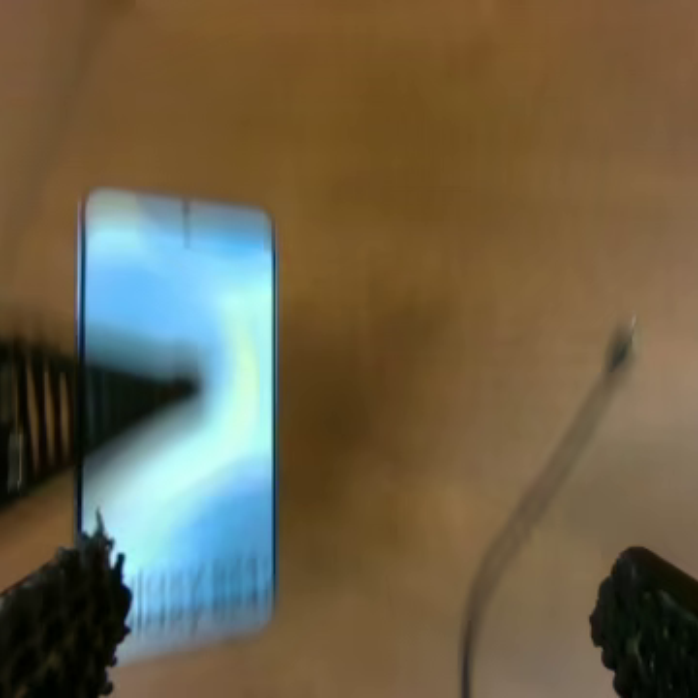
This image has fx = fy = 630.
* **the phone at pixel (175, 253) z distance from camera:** 23 cm
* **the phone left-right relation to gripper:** Left
